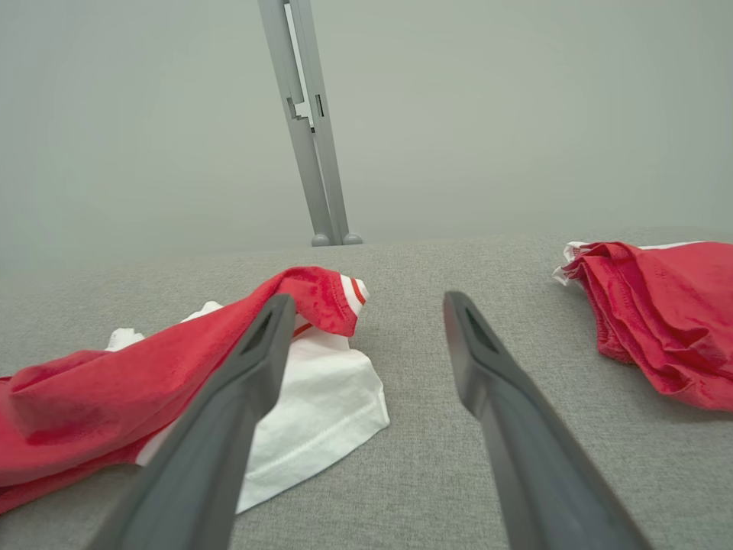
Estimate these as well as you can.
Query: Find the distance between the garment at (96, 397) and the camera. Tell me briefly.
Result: Approximately 6.9 inches.
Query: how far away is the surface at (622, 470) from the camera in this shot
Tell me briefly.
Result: Maybe 7.6 inches.
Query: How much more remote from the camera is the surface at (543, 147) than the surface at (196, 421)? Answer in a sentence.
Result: I'd say 21.7 inches.
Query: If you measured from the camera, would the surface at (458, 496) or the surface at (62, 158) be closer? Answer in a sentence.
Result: The closer one is the surface at (458, 496).
